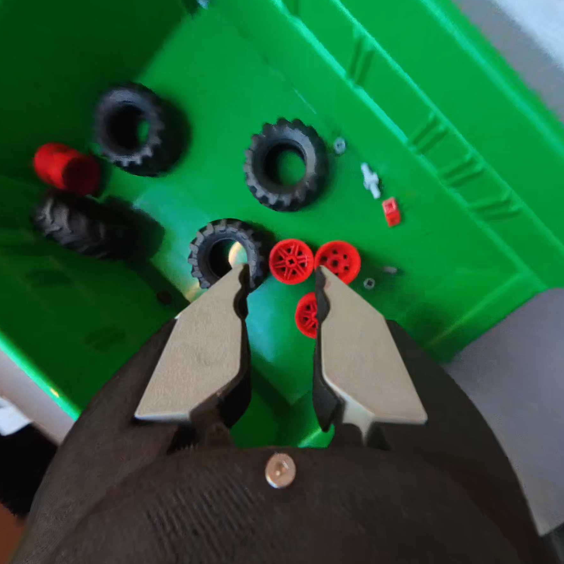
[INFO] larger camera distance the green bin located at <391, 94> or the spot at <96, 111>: the spot at <96, 111>
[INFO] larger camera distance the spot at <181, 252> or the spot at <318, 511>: the spot at <181, 252>
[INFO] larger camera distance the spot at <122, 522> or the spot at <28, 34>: the spot at <28, 34>
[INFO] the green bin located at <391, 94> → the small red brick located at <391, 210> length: 7.5cm
